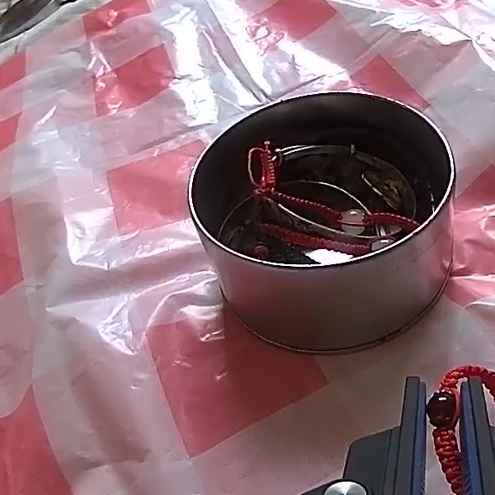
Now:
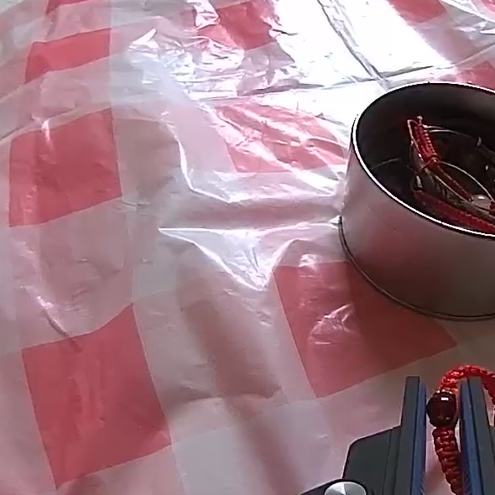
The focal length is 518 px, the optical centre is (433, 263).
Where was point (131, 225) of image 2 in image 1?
[32, 307]
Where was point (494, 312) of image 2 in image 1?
[376, 338]
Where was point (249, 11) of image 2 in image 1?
[144, 63]
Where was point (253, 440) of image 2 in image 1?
out of view
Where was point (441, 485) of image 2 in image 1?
out of view
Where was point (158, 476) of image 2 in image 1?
out of view
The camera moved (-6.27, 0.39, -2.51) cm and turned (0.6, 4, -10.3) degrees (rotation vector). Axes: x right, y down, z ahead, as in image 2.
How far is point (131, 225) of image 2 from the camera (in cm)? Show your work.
Same point in image 1: (32, 307)
Lens distortion: too large to triangulate
Depth ≈ 18.5 cm
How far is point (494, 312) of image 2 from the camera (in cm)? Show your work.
Same point in image 1: (376, 338)
Lens distortion: small
With the camera's turn undone = (376, 338) rotated by (-0.6, -4, 10.3) degrees = (326, 330)
Disparity in x = 326 − 494 = -168 px
Pixels from centre = 326 − 433 = -107 px
Depth = (focal length × move right − pixels from centre × move ahead) / disparity = (518 × (-6.27) − (-107) × (-2.51)) / (-168) = (-3247.86 − 268.57) / (-168) = -3516.43 / (-168) = 20.9 cm
